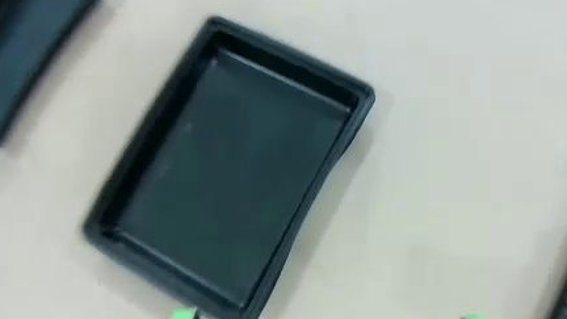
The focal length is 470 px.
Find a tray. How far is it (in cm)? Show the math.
Position in the image: (205, 201)
Edge pixels: (162, 287), (289, 48)
Size in pixels = √((289 − 162)² + (287 − 48)²) = 271 px
Real size ≈ 18.7 cm
Distance = focal length × real size / size in pixels = 470 × 18.7 / 271 = 32.4 cm
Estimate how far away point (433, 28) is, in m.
0.356
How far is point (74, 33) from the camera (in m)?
0.353
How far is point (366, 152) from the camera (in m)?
0.340
